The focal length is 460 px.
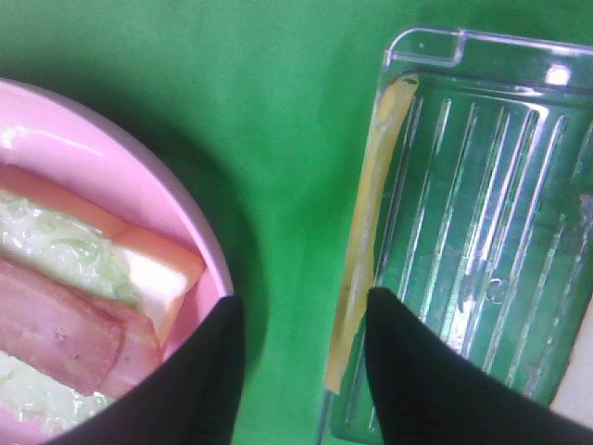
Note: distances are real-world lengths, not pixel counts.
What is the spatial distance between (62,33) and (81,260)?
0.314 ft

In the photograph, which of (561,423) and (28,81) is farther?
(28,81)

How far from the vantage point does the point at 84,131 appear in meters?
0.193

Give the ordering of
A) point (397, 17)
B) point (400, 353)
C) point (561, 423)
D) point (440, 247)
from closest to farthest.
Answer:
point (561, 423)
point (400, 353)
point (397, 17)
point (440, 247)

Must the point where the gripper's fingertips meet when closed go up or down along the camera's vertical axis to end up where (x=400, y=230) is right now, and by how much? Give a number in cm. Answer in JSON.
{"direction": "up", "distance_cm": 2.0}

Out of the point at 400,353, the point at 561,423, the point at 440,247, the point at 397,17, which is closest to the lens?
the point at 561,423

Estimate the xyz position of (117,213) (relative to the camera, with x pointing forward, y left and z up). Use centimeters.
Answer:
(20.9, 8.1, -0.4)

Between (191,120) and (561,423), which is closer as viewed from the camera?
(561,423)

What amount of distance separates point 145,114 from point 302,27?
0.076m

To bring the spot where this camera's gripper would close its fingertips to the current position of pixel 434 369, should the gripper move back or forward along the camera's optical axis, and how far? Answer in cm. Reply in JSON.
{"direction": "back", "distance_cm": 4.0}

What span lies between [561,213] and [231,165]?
0.137 metres

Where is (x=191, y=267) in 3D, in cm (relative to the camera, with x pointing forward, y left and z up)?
(19.8, 4.5, -2.7)

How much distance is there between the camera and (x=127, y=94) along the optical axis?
20.0cm

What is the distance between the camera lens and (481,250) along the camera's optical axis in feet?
0.646

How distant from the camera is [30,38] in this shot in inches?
7.84

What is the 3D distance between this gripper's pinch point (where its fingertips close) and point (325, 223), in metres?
0.087

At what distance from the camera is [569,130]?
0.180m

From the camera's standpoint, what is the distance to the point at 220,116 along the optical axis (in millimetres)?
197

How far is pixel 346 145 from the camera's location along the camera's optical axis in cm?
19.3

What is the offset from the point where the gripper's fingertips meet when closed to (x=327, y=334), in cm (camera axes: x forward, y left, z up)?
(9.7, -1.4, -2.9)

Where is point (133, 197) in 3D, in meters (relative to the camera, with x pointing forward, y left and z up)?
(0.203, 0.071, 0.003)

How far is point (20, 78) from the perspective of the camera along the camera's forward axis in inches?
8.03

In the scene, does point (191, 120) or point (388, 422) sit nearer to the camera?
point (388, 422)

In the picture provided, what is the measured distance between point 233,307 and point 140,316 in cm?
10.1

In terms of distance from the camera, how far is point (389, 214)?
198 mm

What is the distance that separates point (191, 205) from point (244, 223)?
0.105ft

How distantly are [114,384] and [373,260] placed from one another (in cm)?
12.6
